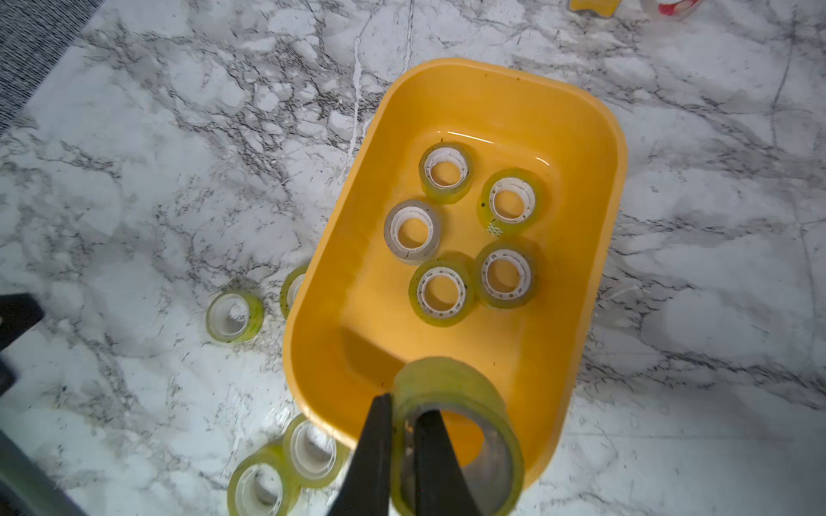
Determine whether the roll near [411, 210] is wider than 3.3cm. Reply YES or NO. YES.
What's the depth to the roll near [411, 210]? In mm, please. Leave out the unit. 238
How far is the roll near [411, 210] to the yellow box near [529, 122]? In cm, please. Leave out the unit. 11.0
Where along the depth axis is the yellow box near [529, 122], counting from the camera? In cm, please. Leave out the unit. 22.3
